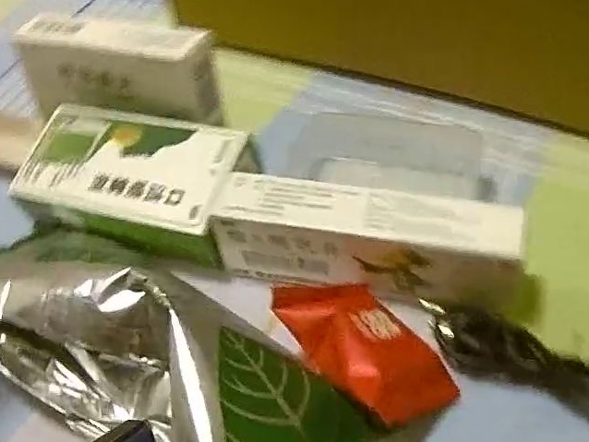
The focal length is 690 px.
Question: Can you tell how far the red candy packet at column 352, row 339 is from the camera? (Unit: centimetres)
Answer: 25

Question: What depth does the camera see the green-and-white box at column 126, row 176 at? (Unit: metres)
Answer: 0.30

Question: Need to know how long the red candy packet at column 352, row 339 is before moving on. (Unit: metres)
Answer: 0.07

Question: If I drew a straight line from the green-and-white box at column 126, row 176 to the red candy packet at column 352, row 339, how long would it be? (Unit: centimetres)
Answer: 14

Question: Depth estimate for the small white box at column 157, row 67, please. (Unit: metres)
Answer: 0.31

